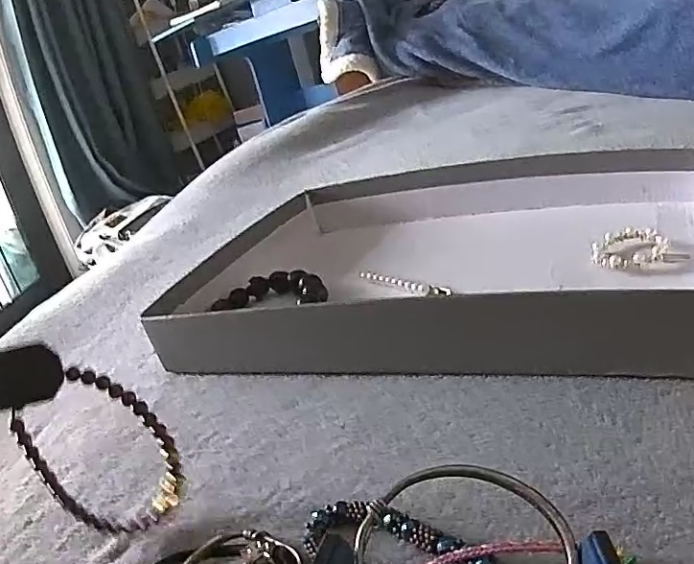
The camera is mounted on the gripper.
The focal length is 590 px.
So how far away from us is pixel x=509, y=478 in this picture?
about 0.17 m

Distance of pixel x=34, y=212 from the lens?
about 1.99 m

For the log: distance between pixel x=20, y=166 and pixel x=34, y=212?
about 0.18 m

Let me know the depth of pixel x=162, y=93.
about 2.16 m

